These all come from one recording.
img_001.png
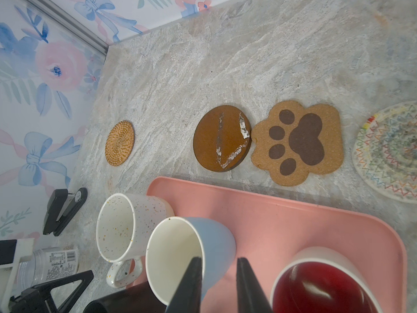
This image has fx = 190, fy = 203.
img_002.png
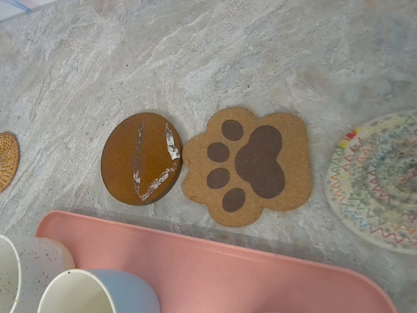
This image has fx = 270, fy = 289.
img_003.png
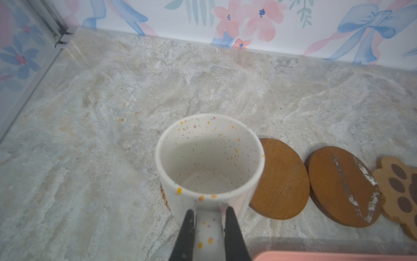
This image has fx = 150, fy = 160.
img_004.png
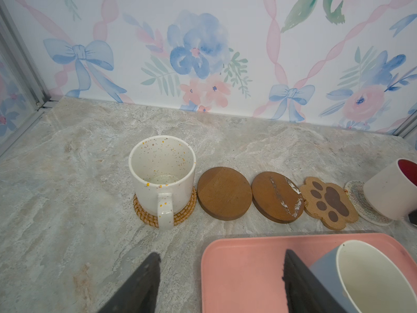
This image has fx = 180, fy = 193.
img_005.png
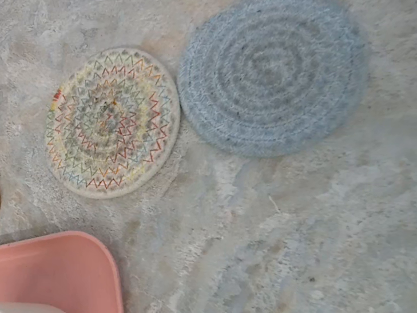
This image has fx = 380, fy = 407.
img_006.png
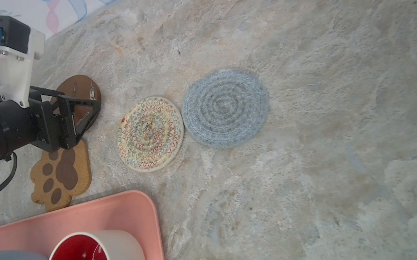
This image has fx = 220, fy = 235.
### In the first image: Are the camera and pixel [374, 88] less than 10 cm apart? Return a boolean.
false

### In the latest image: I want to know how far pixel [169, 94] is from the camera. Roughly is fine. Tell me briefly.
34 cm from the camera.

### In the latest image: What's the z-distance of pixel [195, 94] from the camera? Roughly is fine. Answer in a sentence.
The camera is 32 cm from pixel [195, 94].

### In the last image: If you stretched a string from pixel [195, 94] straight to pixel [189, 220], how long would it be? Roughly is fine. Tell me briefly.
Approximately 16 cm.

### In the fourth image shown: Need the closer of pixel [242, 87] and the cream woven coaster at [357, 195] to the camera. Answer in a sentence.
The cream woven coaster at [357, 195] is nearer the lens.

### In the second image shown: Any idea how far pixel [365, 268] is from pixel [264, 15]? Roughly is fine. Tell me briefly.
Roughly 26 cm in a straight line.

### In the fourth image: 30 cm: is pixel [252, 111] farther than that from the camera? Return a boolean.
true

